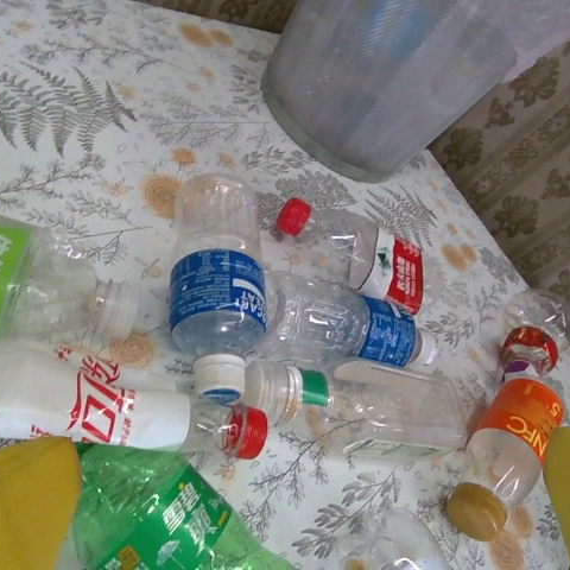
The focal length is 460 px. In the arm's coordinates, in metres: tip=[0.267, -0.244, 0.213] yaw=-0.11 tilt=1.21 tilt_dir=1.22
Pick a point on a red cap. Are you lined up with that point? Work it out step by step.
Red cap: pixel (293, 214)
Where the gripper would land if lowered vertically: (127, 559)
Offset right in the picture ≈ 0.084 m
Offset up in the picture ≈ 0.268 m
Picture right, in the arm's axes = (cos(yaw), sin(yaw)) = (cos(-0.11), sin(-0.11)) = (0.994, -0.110)
Picture up, in the arm's axes = (-sin(yaw), cos(yaw)) = (0.110, 0.994)
Move = offset right × picture right + offset up × picture up = 0.084 × (0.994, -0.110) + 0.268 × (0.110, 0.994) = (0.113, 0.257) m
Target = tip + move = (0.267, -0.244) + (0.113, 0.257) = (0.380, 0.013) m
Distance to move = √(0.113² + 0.257²) = 0.281 m
Lined up (within 0.02 m)? 0.281 ≥ 0.02, so no
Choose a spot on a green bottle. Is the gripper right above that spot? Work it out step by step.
Green bottle: pixel (149, 513)
Where the gripper would land if lowered vertically: (127, 559)
Offset right in the picture ≈ 0.004 m
Offset up in the picture ≈ 0.018 m
Picture right, in the arm's axes = (cos(yaw), sin(yaw)) = (cos(-0.11), sin(-0.11)) = (0.994, -0.110)
Picture up, in the arm's axes = (-sin(yaw), cos(yaw)) = (0.110, 0.994)
Move = offset right × picture right + offset up × picture up = 0.004 × (0.994, -0.110) + 0.018 × (0.110, 0.994) = (0.006, 0.017) m
Target = tip + move = (0.267, -0.244) + (0.006, 0.017) = (0.273, -0.227) m
Distance to move = √(0.006² + 0.017²) = 0.018 m
Lined up (within 0.02 m)? 0.018 < 0.02, so yes
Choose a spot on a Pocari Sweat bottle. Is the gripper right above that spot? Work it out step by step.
Pocari Sweat bottle: pixel (217, 305)
Where the gripper would land if lowered vertically: (127, 559)
Offset right in the picture ≈ 0.021 m
Offset up in the picture ≈ 0.134 m
Picture right, in the arm's axes = (cos(yaw), sin(yaw)) = (cos(-0.11), sin(-0.11)) = (0.994, -0.110)
Picture up, in the arm's axes = (-sin(yaw), cos(yaw)) = (0.110, 0.994)
Move = offset right × picture right + offset up × picture up = 0.021 × (0.994, -0.110) + 0.134 × (0.110, 0.994) = (0.036, 0.131) m
Target = tip + move = (0.267, -0.244) + (0.036, 0.131) = (0.303, -0.113) m
Distance to move = √(0.036² + 0.131²) = 0.136 m
Lined up (within 0.02 m)? 0.136 ≥ 0.02, so no
